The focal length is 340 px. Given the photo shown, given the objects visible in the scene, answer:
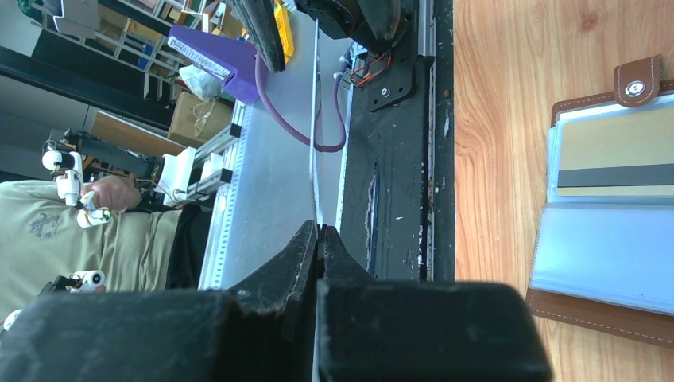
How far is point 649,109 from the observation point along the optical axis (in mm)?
207

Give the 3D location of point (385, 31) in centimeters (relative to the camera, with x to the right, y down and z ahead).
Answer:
(1.9, -5.6, 12.0)

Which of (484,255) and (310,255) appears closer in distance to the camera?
(310,255)

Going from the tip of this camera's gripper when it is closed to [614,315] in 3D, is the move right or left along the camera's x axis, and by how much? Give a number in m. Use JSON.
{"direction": "right", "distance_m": 0.160}

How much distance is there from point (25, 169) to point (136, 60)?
1784 mm

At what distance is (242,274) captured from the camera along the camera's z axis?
1.971 feet

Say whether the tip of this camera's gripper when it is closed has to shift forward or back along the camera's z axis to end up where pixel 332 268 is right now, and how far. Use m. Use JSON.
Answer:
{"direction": "back", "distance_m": 0.058}

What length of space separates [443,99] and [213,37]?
0.547m

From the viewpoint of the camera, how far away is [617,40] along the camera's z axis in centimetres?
23.9

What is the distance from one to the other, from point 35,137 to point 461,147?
14.518 feet

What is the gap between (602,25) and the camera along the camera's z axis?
9.81 inches

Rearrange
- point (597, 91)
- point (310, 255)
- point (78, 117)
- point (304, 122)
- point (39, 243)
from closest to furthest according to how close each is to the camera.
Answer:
1. point (310, 255)
2. point (597, 91)
3. point (304, 122)
4. point (39, 243)
5. point (78, 117)

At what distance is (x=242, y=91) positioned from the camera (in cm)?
75.2

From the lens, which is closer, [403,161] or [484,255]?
[484,255]

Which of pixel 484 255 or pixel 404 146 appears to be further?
pixel 404 146

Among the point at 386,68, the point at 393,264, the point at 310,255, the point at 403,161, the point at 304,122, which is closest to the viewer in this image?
the point at 310,255

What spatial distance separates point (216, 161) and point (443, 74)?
0.630m

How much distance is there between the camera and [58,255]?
0.758m

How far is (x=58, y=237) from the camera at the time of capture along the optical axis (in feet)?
2.524

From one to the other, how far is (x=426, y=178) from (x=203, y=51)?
558 millimetres

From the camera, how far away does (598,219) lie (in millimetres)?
207

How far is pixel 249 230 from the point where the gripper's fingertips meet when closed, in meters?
0.500

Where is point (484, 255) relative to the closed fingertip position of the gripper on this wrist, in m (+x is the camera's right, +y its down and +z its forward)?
(0.127, 0.035, 0.124)

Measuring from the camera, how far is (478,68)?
326 millimetres

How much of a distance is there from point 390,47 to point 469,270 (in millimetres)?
279

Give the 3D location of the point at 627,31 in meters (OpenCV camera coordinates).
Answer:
(0.205, -0.110, 0.236)

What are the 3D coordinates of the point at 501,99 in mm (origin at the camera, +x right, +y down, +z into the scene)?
(148, -79, 297)
